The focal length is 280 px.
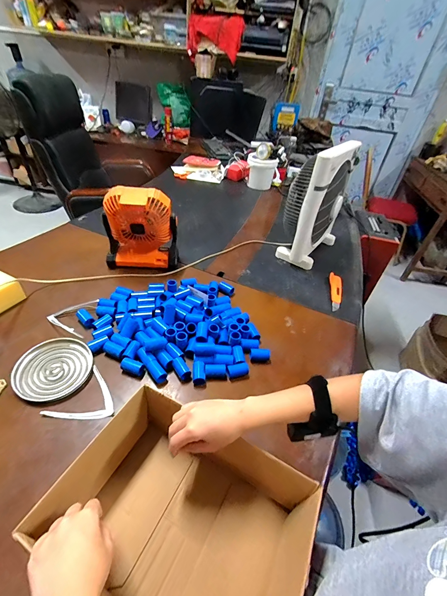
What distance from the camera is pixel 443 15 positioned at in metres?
1.12

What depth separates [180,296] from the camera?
74.1cm

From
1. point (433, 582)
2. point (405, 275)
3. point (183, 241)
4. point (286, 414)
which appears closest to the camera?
point (433, 582)

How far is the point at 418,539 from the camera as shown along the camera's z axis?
0.22m

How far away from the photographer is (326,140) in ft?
5.71

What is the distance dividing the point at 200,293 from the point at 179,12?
2.03 m

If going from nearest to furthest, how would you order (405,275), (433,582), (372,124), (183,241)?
(433,582) < (183,241) < (372,124) < (405,275)

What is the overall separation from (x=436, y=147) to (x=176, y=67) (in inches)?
75.77

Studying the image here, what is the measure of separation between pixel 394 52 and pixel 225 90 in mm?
986

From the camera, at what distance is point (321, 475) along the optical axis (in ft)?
1.64

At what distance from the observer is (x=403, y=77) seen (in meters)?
1.61

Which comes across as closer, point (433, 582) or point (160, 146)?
point (433, 582)

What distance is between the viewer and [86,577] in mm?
258

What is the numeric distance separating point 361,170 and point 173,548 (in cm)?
268.2

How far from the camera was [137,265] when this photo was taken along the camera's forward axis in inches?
35.14

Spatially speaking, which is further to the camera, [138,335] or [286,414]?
[138,335]

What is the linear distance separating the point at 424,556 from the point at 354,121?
2.66m

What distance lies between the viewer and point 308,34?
1.71m

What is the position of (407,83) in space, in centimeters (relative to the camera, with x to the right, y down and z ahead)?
(107.0, -125.1, 162.9)

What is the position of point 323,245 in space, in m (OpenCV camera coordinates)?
(0.406, -0.214, 1.136)

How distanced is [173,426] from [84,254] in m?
0.73

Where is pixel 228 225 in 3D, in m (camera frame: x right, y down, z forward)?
(0.022, -0.328, 1.262)

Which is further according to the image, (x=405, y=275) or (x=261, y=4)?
(x=405, y=275)
